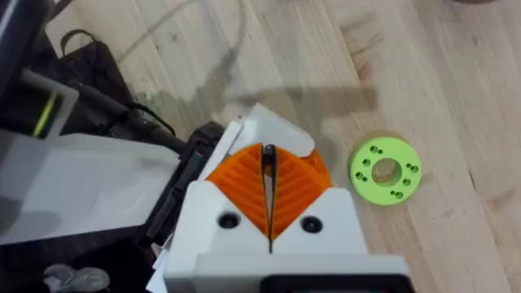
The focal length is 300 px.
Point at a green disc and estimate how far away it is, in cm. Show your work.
Location: (386, 194)
Endpoints: (348, 171), (420, 171)
Span in the image = 420 - 348 = 72 px
Real span ≈ 9.2 cm
Distance = focal length · real span / span in the image = 300 · 9.2 / 72 = 38.3 cm
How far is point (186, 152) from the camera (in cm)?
20.7
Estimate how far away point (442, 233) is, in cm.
40.8
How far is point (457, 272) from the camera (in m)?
0.415
